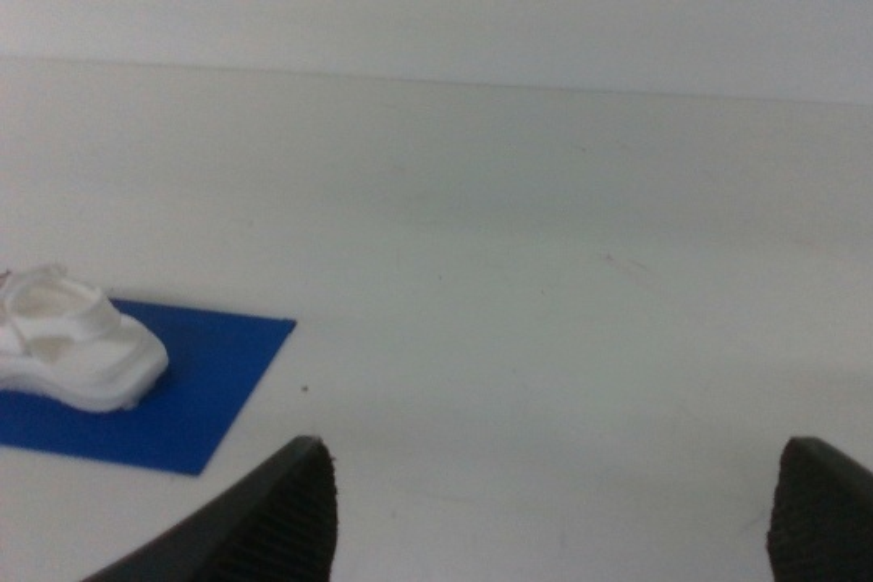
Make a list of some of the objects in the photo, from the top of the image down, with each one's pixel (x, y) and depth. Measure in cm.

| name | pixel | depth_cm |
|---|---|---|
| white shoe | [62, 340] | 33.3 |
| blue mat | [217, 359] | 37.1 |

